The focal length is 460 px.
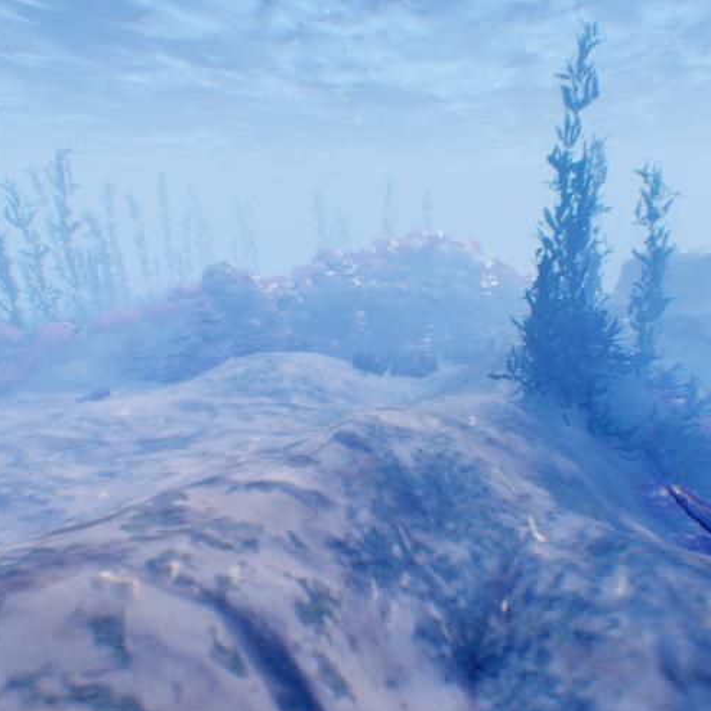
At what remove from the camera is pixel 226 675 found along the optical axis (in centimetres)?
279

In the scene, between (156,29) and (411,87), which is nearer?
(156,29)

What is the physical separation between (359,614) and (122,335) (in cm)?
1656

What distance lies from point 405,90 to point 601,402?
24960mm

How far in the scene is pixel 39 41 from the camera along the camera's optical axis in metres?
19.6

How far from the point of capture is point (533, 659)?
3.88 metres

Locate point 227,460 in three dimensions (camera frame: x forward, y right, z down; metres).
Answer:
(7.38, -2.02, 1.67)

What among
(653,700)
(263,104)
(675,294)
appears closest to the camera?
(653,700)

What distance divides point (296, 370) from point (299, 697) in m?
10.1

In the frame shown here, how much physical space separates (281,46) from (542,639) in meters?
23.6

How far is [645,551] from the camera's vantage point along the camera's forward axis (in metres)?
4.51

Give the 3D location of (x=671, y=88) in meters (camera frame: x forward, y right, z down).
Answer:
(28.10, 19.42, -16.35)

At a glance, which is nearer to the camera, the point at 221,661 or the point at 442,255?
the point at 221,661

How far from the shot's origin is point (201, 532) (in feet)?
12.1

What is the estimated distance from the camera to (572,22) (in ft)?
60.4

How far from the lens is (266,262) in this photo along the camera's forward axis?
224 ft

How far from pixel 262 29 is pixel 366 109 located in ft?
47.4

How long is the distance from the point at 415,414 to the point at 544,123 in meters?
39.5

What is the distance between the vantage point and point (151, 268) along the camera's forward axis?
62784mm

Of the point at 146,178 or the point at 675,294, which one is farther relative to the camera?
the point at 146,178

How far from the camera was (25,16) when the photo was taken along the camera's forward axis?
17323 millimetres

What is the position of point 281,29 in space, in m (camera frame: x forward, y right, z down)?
(18.74, -2.98, -13.11)

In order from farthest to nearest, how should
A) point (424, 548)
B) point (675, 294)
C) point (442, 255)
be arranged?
point (442, 255)
point (675, 294)
point (424, 548)
